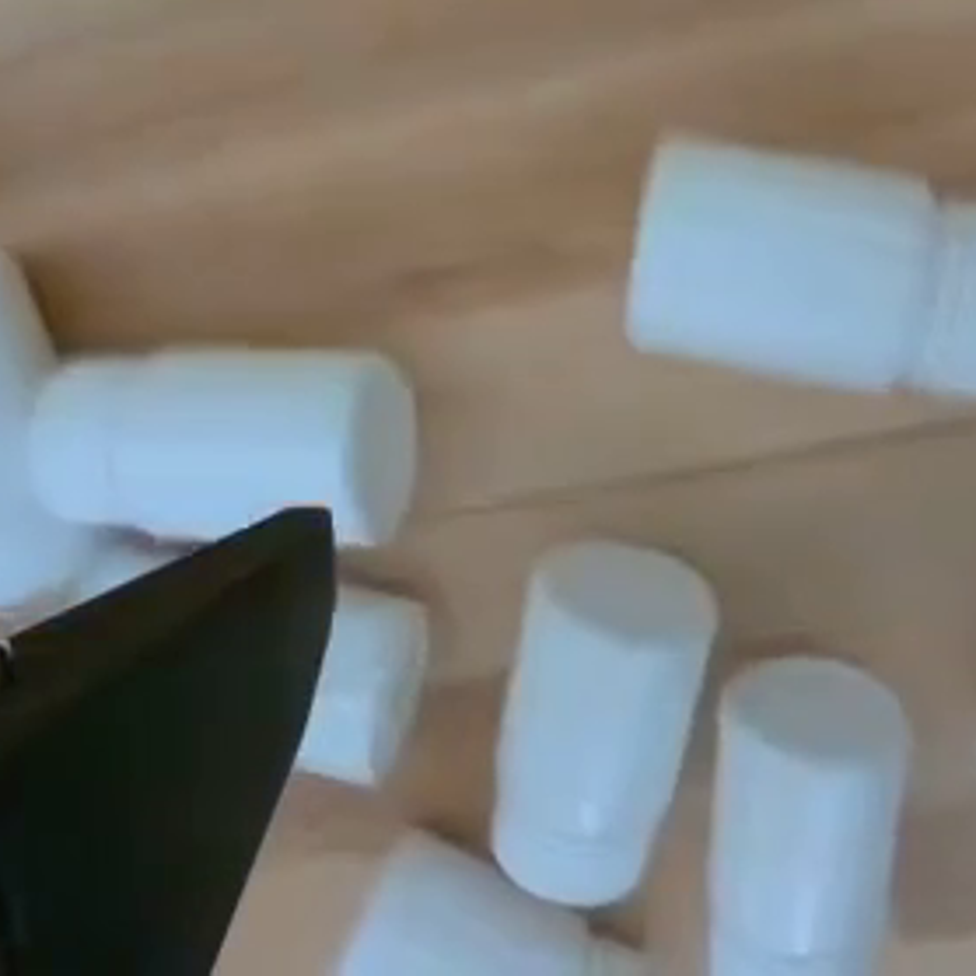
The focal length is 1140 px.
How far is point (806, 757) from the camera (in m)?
0.22
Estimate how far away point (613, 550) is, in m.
0.25
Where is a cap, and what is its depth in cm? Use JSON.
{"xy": [620, 610], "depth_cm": 22.6}
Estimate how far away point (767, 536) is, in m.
0.25
